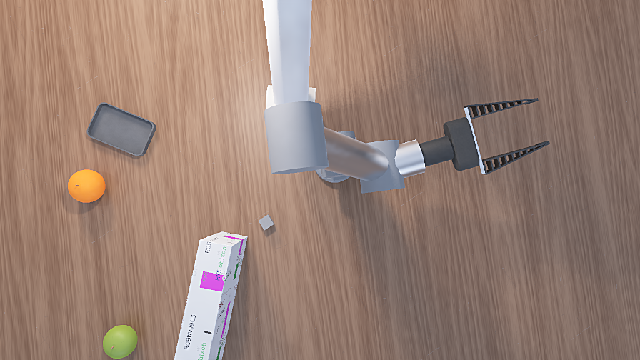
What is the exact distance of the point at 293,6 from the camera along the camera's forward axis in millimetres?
517

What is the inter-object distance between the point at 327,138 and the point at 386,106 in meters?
0.44

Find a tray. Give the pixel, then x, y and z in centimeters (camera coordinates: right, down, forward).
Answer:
(121,129), at (-44.1, -11.2, 92.6)

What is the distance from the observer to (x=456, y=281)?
0.94m

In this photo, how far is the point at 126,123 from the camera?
927 mm

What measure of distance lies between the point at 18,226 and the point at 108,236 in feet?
0.64

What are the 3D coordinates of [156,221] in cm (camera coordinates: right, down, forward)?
(-36.3, 9.1, 92.2)

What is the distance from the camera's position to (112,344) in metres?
0.85

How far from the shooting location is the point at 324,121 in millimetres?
946

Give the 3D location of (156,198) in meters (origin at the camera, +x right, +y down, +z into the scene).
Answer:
(-0.362, 0.042, 0.924)

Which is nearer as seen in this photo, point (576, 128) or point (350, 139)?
point (350, 139)

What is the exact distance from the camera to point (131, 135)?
926mm

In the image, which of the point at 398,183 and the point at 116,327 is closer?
the point at 398,183

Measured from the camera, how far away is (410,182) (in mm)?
945

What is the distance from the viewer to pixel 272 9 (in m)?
0.53

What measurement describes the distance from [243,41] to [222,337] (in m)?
0.65

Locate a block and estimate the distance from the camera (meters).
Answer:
(266,222), 0.905 meters

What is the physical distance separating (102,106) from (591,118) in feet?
3.67

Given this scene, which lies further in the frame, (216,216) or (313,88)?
(216,216)
